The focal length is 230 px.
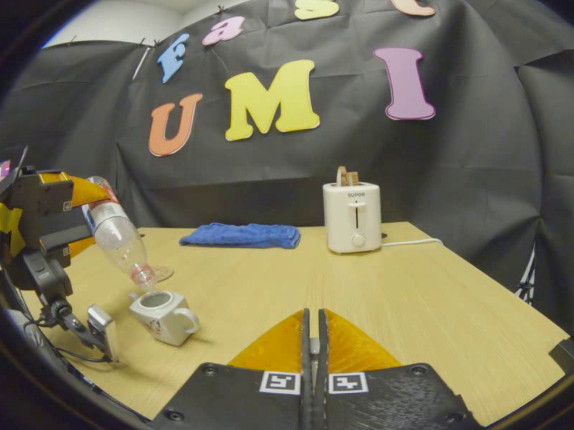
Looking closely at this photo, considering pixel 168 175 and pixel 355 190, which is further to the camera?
pixel 168 175

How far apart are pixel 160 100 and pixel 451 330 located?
1350 mm

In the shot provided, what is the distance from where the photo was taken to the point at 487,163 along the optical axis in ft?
1.547

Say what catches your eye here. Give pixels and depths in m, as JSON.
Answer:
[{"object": "open teapot", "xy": [164, 316], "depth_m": 0.192}]

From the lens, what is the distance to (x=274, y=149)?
0.733 meters

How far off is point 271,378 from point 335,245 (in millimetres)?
450

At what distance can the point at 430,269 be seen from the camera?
34.3cm

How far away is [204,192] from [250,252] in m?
0.401

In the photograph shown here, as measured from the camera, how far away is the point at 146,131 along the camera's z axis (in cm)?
91.2

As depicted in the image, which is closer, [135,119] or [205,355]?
[205,355]

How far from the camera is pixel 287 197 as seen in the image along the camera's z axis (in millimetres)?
754

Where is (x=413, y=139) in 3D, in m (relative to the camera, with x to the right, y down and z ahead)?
(0.370, -0.258, 0.569)

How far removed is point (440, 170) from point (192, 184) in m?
0.883

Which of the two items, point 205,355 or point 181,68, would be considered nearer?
point 205,355

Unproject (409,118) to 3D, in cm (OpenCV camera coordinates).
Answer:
(34.9, -32.6, 54.2)

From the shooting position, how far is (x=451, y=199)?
22.26 inches

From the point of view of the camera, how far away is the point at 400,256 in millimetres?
432

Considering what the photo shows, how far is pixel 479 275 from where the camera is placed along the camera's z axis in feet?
0.897
